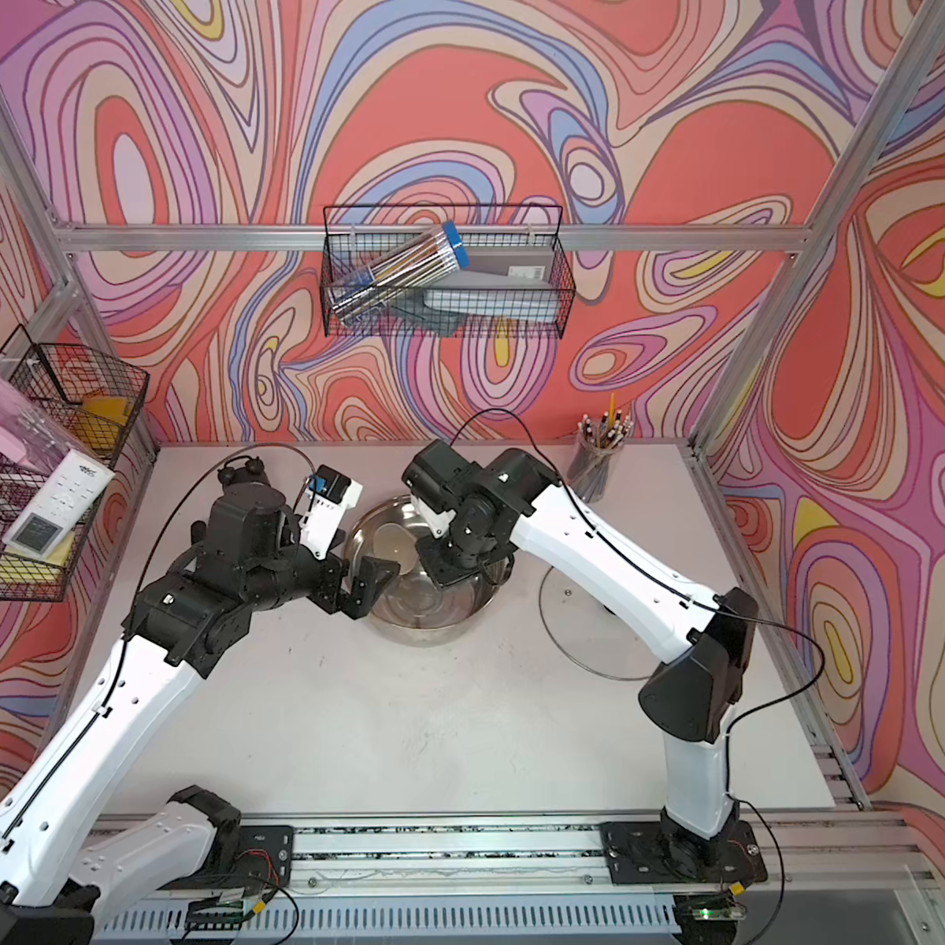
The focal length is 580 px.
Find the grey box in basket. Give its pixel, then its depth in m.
(498, 283), 0.894 m
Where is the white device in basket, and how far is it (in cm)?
(53, 516), 70.2 cm
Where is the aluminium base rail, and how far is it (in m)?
(573, 880), 0.745 m
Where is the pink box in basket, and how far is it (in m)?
(7, 416), 0.732 m
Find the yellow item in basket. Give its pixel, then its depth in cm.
(101, 419), 78.9 cm
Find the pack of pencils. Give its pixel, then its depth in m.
(418, 264), 0.798 m
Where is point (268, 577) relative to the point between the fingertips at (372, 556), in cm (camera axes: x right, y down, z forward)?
-9.6, 0.7, -13.7
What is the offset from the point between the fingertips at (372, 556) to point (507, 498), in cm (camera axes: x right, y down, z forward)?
13.3, -7.1, -15.7
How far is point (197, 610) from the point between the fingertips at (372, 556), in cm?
26.1
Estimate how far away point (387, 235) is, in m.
0.89
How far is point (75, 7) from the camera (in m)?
0.71
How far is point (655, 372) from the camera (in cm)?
114.1
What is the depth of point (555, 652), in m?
0.94
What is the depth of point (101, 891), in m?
0.47
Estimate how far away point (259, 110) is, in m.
0.80
